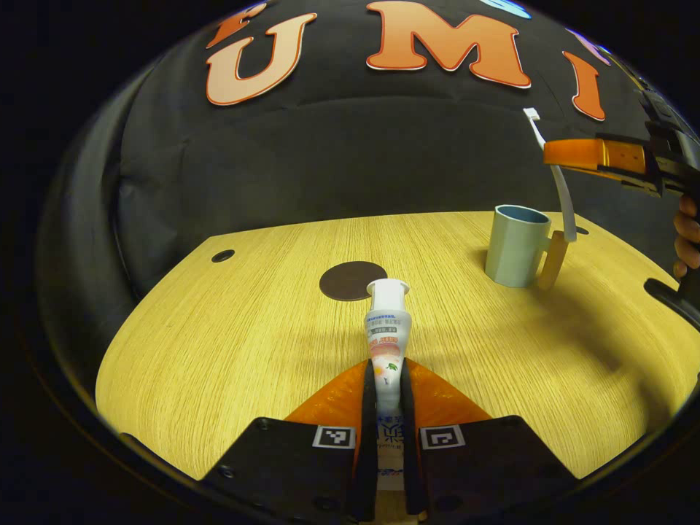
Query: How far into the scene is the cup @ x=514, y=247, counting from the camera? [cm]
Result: Roughly 23.8 cm from the viewpoint.
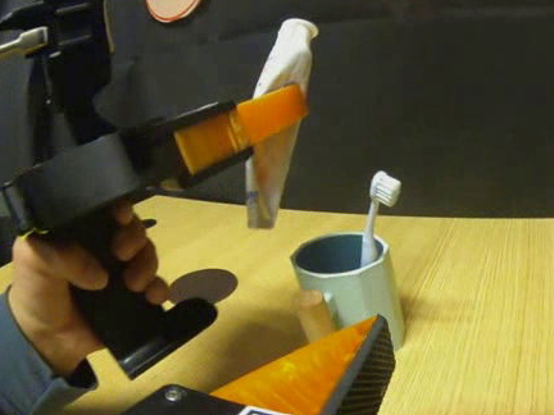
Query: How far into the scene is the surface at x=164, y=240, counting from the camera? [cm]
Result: Roughly 68.9 cm from the viewpoint.
